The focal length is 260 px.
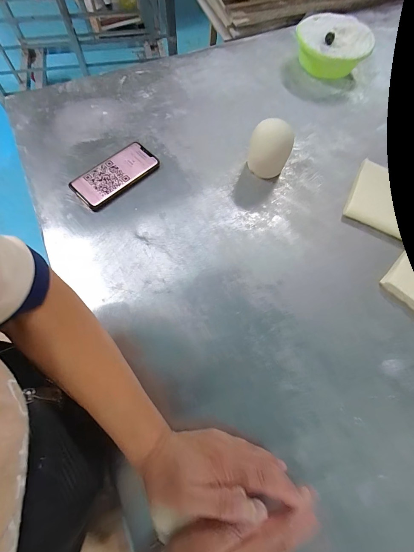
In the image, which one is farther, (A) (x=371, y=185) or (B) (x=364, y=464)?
(A) (x=371, y=185)

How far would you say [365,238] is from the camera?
17.96 inches

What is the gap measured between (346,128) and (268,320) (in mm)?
460

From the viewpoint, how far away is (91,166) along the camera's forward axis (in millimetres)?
487

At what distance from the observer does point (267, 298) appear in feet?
1.34

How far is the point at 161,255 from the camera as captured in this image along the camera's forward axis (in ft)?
1.43

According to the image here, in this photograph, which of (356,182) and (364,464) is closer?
(364,464)

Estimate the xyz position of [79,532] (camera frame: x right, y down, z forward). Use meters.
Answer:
(-0.126, 0.252, 0.256)

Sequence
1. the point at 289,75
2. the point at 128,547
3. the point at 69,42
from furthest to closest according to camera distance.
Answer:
the point at 69,42, the point at 289,75, the point at 128,547

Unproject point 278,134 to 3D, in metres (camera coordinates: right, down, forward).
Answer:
(0.125, -0.246, 0.452)

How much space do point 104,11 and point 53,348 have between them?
217.8cm

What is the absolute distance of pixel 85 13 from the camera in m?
1.55

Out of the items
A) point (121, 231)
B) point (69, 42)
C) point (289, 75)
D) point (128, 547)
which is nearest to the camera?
point (128, 547)

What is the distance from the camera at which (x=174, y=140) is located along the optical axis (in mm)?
529

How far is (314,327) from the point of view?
39.4 centimetres

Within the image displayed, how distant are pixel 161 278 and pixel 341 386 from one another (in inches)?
12.13

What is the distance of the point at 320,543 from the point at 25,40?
234.2cm

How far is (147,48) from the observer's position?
168.5 centimetres

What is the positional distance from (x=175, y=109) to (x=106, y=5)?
67.92 inches

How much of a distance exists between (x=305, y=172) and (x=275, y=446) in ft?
1.55

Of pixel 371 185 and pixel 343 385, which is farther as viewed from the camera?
pixel 371 185

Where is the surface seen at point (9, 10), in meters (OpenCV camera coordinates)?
(-1.050, -1.415, 1.381)

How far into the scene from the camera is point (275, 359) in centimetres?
37.6
